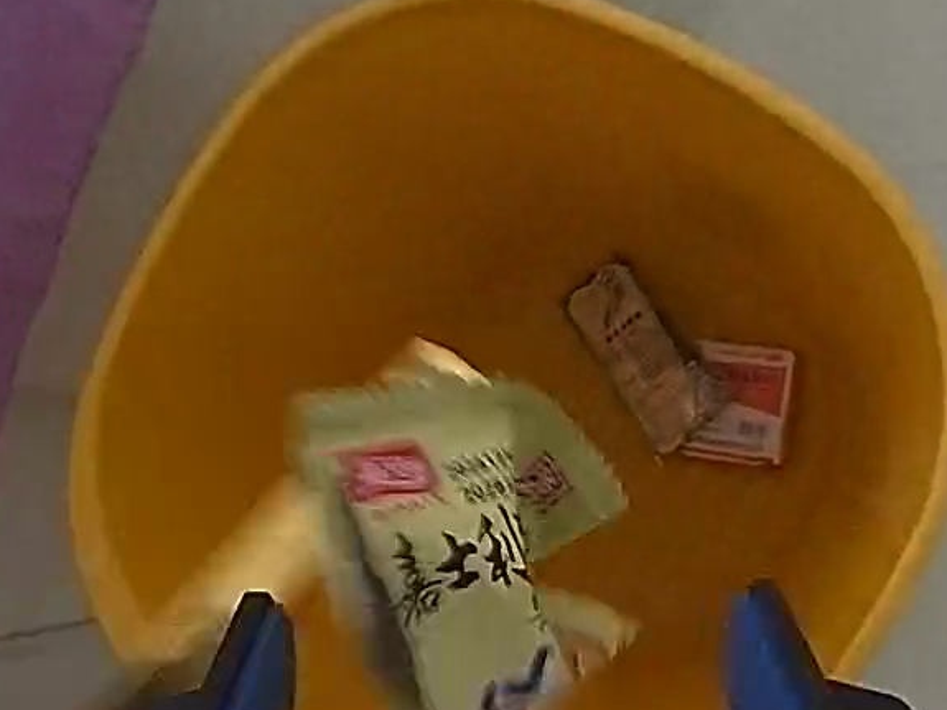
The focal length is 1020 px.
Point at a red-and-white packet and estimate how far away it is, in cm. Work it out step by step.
Location: (743, 402)
Endpoints: (733, 464), (747, 344)
Size in pixels = √((747 − 733)² + (464 − 344)²) = 121 px
Real size ≈ 5.1 cm
Distance = focal length × real size ÷ size in pixels = 1020 × 5.1 ÷ 121 = 43.0 cm
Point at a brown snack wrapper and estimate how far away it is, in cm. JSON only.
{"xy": [638, 359], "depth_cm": 43.8}
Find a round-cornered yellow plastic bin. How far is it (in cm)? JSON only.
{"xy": [521, 61], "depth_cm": 27.5}
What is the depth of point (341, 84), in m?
0.27
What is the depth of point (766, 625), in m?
0.11
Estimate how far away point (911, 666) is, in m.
0.54
